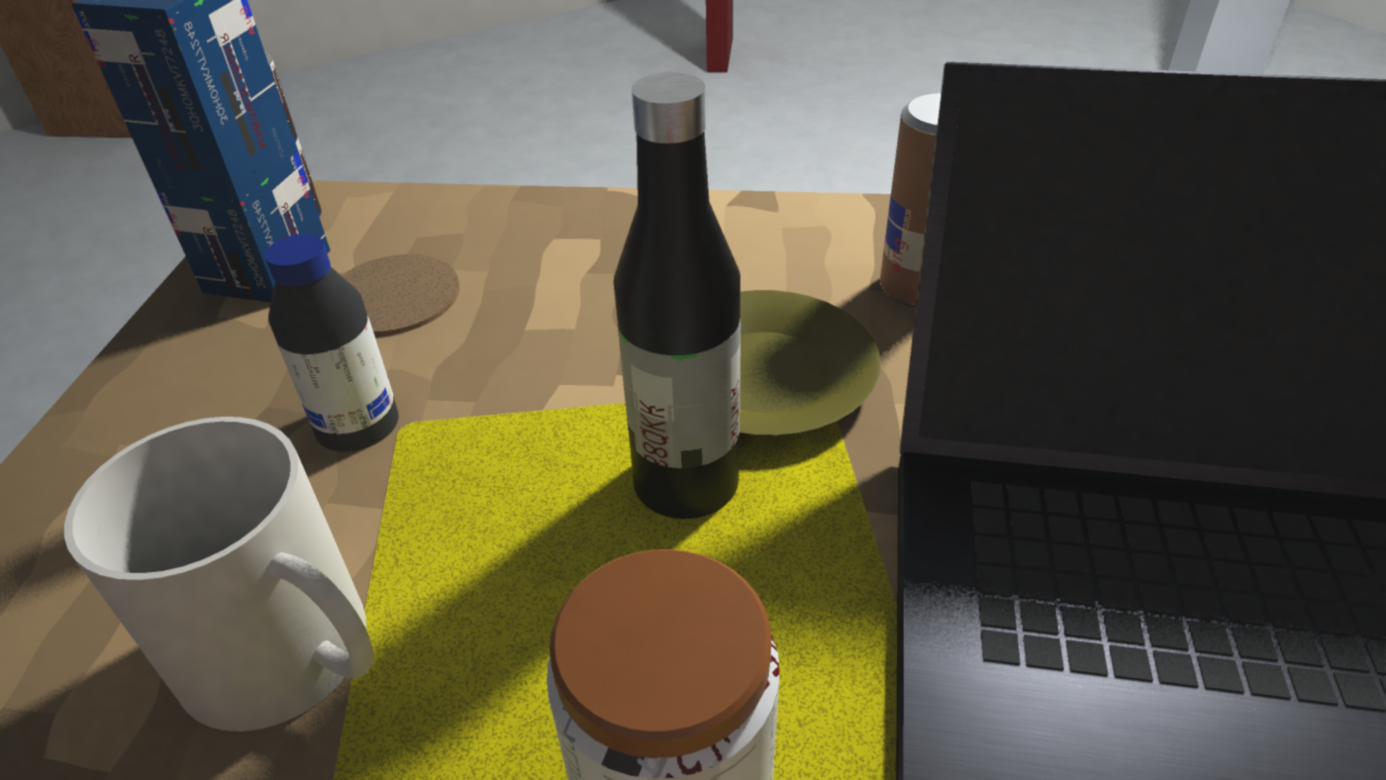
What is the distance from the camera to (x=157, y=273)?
1801 mm

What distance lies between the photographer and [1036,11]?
269.6 cm

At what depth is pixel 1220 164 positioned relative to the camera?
462 mm

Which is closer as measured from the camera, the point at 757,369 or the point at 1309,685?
the point at 1309,685

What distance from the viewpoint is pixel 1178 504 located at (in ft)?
1.621

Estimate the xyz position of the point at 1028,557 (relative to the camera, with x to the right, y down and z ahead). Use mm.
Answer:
(167, 84, 471)

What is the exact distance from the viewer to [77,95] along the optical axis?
7.135ft

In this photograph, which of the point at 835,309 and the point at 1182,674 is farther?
the point at 835,309

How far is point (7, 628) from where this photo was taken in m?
0.471

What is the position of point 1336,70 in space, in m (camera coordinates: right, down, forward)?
(1.603, -0.794, 2.344)

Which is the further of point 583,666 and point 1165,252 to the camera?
point 1165,252

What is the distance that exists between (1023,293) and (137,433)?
1.724 feet

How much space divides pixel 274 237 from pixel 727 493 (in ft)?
1.243

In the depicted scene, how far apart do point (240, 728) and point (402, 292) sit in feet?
1.097

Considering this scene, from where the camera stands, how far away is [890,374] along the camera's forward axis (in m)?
0.598

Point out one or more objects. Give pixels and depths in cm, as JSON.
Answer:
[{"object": "box", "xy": [206, 132], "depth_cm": 58.7}, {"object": "coaster", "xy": [404, 291], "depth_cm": 67.4}]

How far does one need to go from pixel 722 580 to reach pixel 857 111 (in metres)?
2.082

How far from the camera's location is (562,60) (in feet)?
8.263
